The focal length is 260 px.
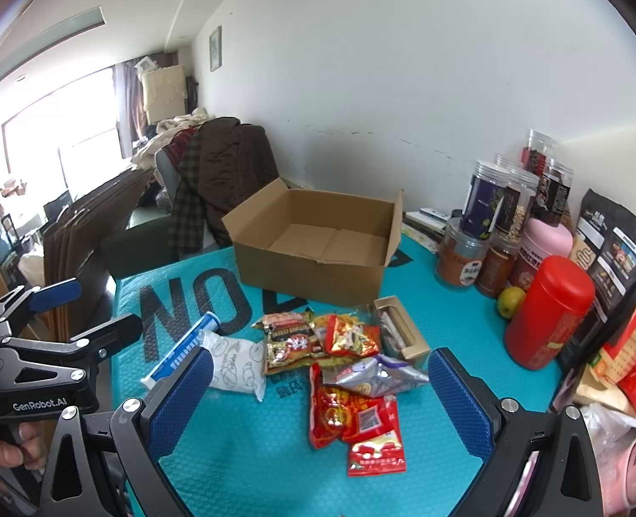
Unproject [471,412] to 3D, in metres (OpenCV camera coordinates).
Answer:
(0.051, 0.051, 0.064)

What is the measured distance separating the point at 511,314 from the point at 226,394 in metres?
0.443

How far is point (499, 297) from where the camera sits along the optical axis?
0.367 metres

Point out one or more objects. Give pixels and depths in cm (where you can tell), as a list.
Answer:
- silver packet (369, 374): 24.2 cm
- small gold box (398, 326): 31.3 cm
- red canister (547, 313)
- blue tube (180, 351)
- white pastry packet (237, 370): 26.1 cm

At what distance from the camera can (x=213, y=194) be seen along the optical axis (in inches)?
34.17

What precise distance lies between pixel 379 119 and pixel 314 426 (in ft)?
2.468

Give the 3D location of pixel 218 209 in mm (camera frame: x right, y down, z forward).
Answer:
(-365, -184, 899)

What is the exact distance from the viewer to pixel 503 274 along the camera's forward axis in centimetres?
37.5

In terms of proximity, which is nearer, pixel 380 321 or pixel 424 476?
pixel 424 476

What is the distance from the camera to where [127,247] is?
909 millimetres

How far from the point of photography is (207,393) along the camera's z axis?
0.267m

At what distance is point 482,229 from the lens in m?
0.343

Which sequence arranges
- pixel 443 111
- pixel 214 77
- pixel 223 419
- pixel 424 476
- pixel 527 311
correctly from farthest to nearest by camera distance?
pixel 214 77 > pixel 443 111 > pixel 527 311 > pixel 223 419 > pixel 424 476

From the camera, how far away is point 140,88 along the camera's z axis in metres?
2.057

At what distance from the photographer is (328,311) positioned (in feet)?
1.259

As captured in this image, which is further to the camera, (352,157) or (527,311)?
(352,157)

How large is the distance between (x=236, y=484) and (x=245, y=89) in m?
1.710

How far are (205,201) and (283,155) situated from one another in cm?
49.9
